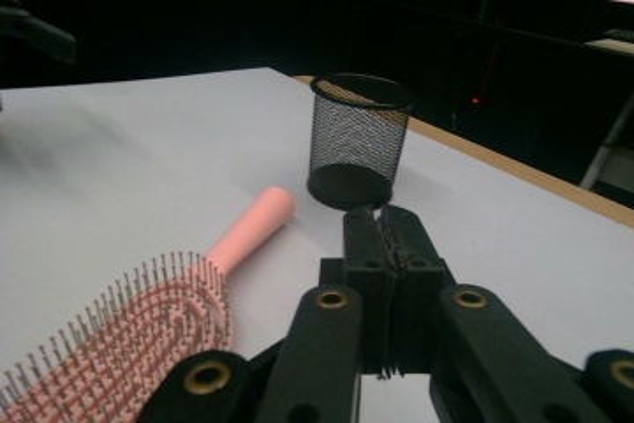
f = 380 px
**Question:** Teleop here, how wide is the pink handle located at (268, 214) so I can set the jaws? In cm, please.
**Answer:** Roughly 2.2 centimetres

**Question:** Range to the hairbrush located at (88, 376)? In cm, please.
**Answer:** Roughly 17.8 centimetres

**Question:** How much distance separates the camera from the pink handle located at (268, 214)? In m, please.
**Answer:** Roughly 0.277 metres

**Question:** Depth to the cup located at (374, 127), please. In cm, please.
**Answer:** Roughly 30.2 centimetres

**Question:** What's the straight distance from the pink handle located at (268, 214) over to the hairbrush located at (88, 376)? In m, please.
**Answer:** Roughly 0.140 metres

